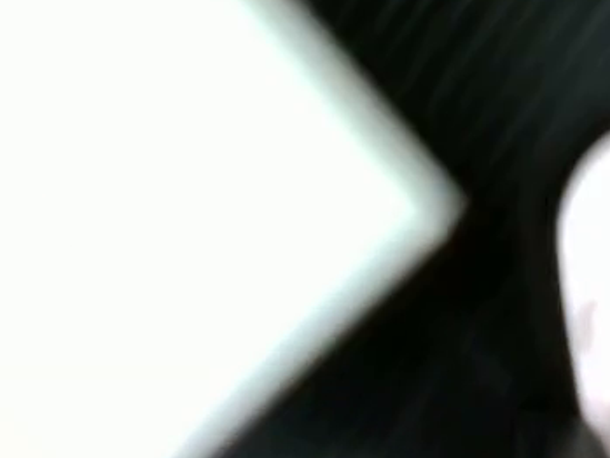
Which of the point at [299, 439] and the point at [373, 179] is at the front, depth-wise?
(A) the point at [299, 439]
(B) the point at [373, 179]
Answer: B
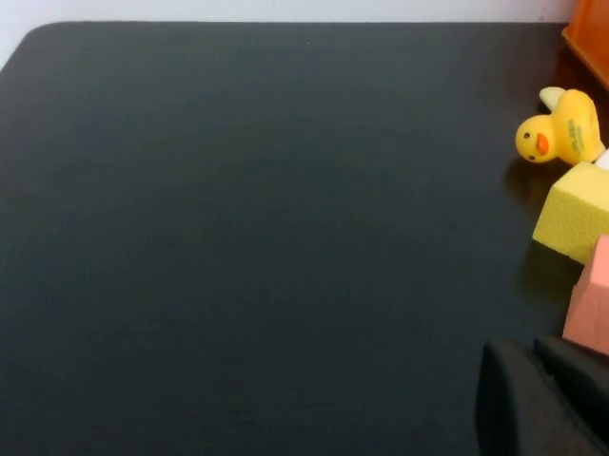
Which of the point at [245, 74] and the point at [290, 400] is at the front, depth-wise?
(A) the point at [245, 74]
(B) the point at [290, 400]
Answer: B
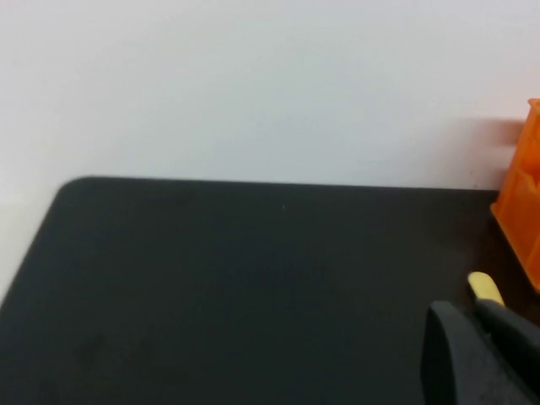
Which of the point at [110, 165] and the point at [316, 391] is at the front, depth-wise?
(A) the point at [316, 391]
(B) the point at [110, 165]
Answer: A
